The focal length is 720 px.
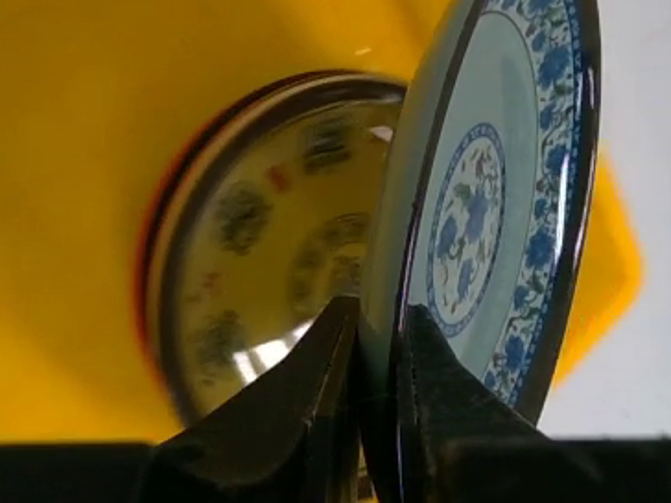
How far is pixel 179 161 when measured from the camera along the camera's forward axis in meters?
0.23

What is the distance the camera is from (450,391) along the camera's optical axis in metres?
0.09

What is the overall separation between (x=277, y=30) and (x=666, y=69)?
9.47 inches

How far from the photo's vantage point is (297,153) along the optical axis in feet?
0.77

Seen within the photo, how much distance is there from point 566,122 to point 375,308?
0.421ft

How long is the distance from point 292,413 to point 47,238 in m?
0.19

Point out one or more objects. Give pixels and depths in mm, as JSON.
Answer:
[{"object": "brown-gold patterned plate", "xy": [257, 255], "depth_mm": 238}, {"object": "bin", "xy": [17, 80], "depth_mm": 239}]

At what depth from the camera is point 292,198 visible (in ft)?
0.79

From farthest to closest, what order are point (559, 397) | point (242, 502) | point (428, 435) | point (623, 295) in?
point (559, 397) → point (623, 295) → point (428, 435) → point (242, 502)

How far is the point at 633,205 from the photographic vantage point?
39.6 cm

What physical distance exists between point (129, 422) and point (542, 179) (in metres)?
0.17

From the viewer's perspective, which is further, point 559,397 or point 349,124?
point 559,397

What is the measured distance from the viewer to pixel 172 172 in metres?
0.23

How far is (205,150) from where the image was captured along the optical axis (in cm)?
22.4

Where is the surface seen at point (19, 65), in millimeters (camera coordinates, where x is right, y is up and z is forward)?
(-100, 59, 238)

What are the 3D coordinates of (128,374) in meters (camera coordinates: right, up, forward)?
(-0.075, -0.045, 0.273)

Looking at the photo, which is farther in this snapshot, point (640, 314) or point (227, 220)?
point (640, 314)

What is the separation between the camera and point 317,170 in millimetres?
242
